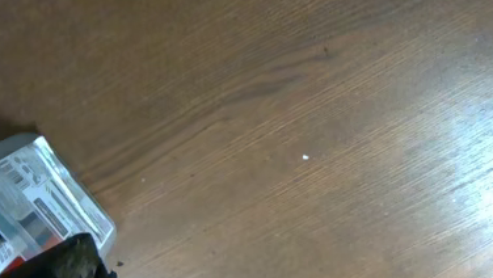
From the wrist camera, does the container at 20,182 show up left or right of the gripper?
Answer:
Left
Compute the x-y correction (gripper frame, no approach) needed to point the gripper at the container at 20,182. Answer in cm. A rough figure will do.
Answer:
Left 19 cm; down 9 cm
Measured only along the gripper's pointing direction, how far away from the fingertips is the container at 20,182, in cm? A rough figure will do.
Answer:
15 cm
